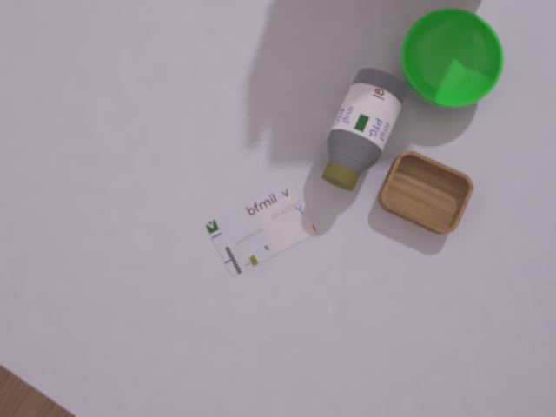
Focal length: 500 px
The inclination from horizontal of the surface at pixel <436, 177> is 0 deg.
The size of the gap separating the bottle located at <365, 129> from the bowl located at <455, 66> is 0.007 meters.
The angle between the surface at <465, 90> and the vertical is 57 deg.
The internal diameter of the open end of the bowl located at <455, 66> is 0.085 meters.
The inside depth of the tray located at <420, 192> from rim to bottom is 0.013 meters.
